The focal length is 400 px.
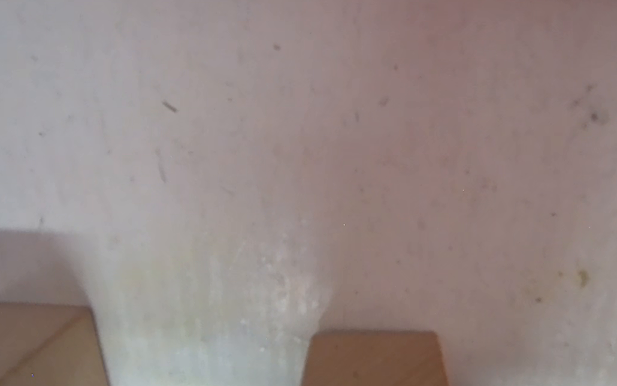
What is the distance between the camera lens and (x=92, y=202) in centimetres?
10.3

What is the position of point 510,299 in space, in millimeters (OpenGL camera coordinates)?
(45, -22, -83)

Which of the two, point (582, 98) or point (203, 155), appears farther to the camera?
point (203, 155)

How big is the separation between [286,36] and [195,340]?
72mm

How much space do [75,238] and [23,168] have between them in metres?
0.018

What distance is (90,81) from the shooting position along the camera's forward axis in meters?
0.093

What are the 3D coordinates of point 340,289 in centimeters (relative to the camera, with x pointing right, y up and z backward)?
(0.8, -2.1, -9.3)

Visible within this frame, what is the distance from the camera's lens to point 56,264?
0.111 metres

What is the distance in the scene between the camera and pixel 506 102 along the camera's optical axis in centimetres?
7.2

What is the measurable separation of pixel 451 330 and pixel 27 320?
0.328ft

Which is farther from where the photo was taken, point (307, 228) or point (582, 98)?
point (307, 228)

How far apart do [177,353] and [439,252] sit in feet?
0.233

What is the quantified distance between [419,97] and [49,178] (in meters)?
0.084

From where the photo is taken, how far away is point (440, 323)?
8.9 centimetres

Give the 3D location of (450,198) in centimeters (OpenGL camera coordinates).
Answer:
(3.0, -0.1, -8.1)

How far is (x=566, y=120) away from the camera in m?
0.070

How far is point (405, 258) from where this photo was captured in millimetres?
87

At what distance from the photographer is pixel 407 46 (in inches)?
2.93

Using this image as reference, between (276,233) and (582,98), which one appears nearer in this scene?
(582,98)

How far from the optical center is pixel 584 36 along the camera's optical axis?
65mm

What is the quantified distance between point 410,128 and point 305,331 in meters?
0.052
